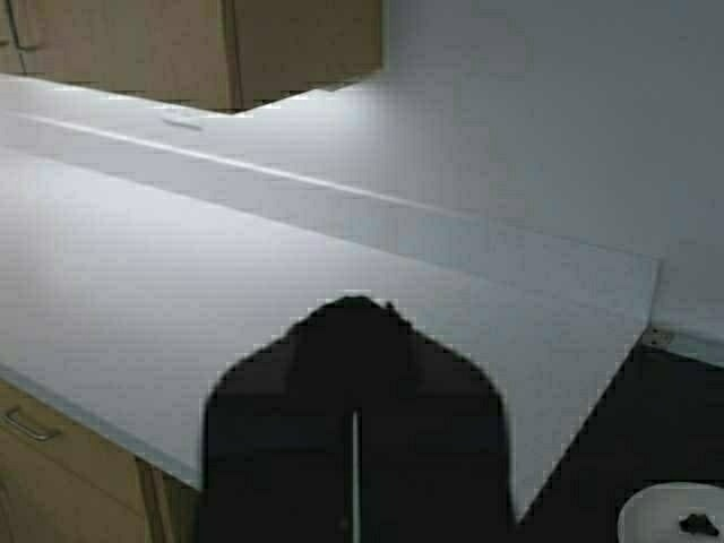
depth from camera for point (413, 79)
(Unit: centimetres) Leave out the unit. 116.0
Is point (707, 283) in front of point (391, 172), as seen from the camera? Yes.
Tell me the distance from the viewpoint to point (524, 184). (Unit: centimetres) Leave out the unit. 112.1
